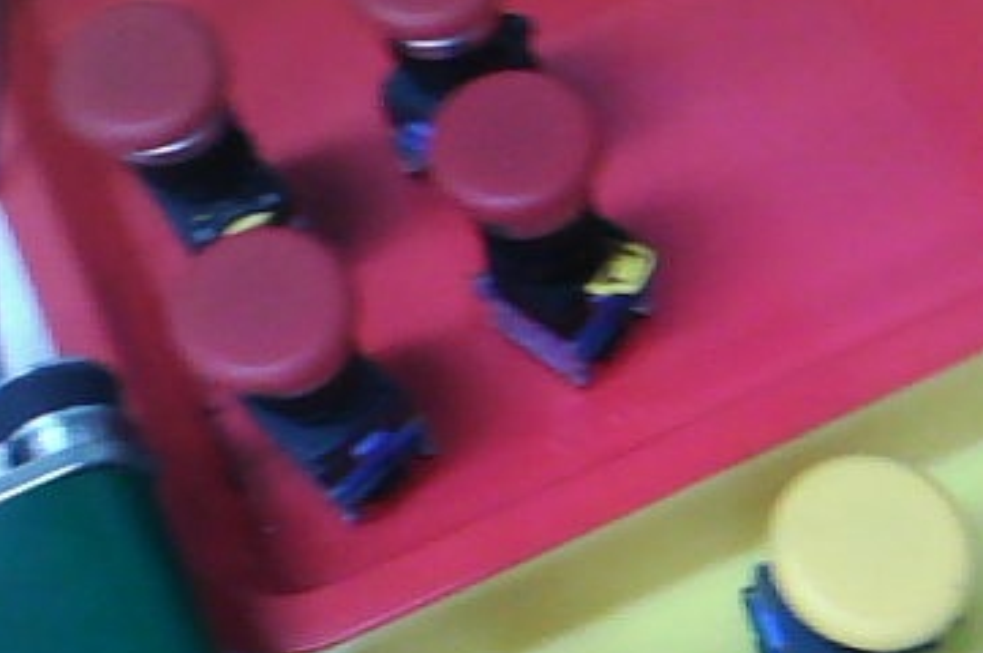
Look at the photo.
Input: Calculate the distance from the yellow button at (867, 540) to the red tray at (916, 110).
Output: roughly 6.9in
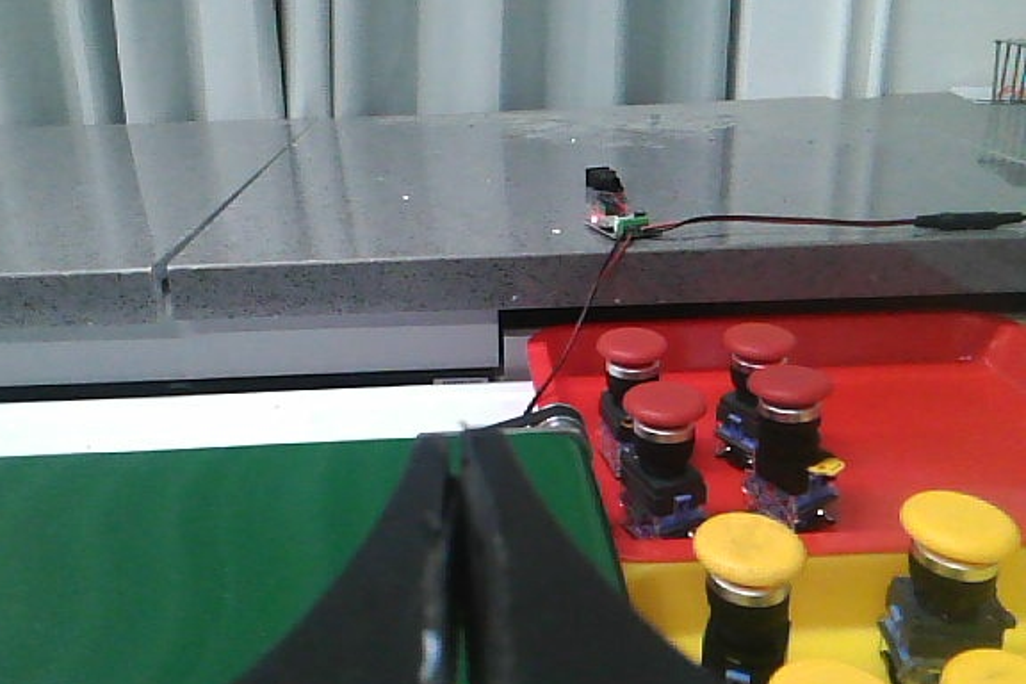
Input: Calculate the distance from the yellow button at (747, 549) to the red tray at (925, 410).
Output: roughly 11.8in
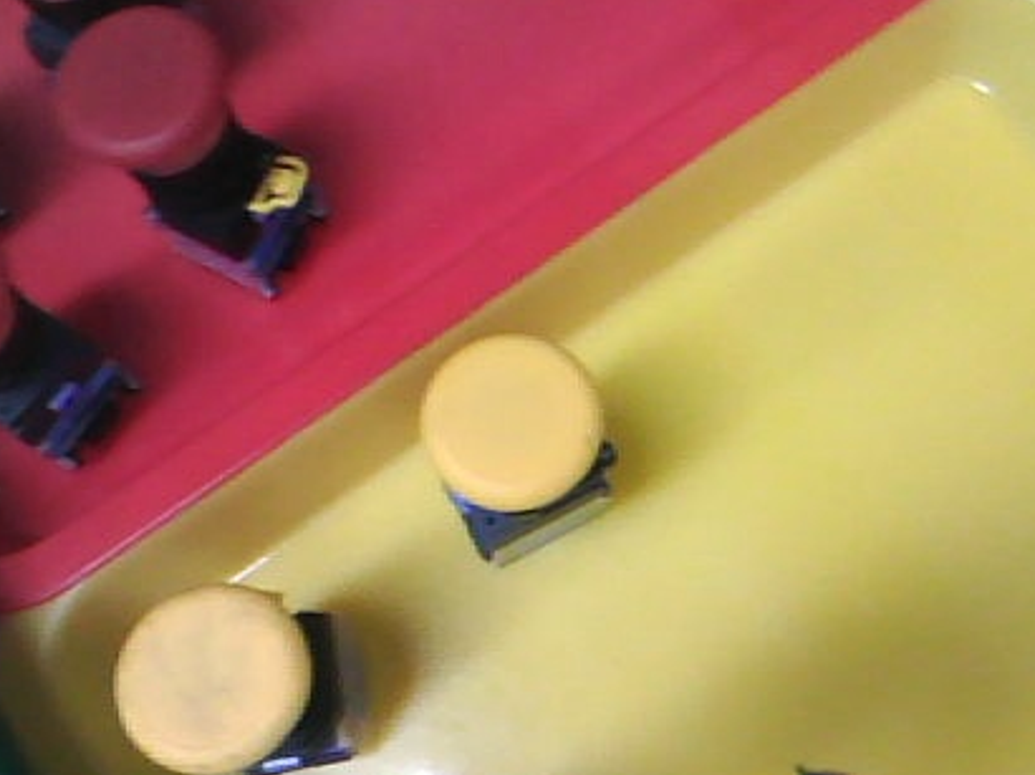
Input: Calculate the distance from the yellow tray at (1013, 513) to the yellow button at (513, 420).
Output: roughly 5.7in
